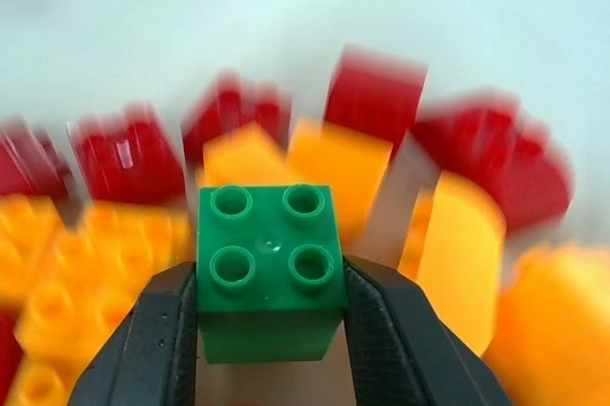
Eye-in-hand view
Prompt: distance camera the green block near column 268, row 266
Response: About 91 millimeters from the camera.

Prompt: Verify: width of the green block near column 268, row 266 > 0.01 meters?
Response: Yes.

